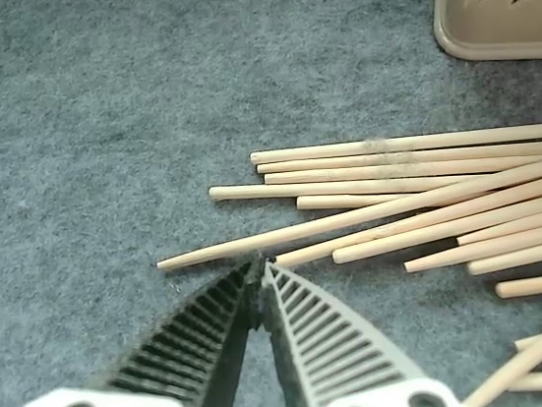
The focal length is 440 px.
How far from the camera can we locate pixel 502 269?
160 millimetres

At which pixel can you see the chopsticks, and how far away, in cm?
(403, 194), 17.7 cm

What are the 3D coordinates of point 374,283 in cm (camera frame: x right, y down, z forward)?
(4.0, 3.1, 16.9)

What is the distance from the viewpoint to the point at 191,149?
216 mm

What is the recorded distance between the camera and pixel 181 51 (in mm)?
243

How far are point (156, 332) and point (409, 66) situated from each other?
0.539ft

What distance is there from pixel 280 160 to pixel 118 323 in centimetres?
9.8

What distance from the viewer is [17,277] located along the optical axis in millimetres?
213

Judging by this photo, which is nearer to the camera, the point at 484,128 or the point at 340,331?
the point at 340,331

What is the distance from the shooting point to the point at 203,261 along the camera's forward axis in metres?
0.187

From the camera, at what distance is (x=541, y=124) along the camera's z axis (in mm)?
171

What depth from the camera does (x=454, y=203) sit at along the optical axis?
0.169m

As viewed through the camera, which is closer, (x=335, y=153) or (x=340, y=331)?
(x=340, y=331)

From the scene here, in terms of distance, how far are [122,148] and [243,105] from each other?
6.5cm

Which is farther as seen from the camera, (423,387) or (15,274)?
(15,274)

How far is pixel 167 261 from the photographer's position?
0.190 metres

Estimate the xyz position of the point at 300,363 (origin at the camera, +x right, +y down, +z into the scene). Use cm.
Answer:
(0.6, 3.3, 9.1)

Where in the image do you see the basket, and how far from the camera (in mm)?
(521,36), 183 mm

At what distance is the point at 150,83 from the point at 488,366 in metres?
0.203
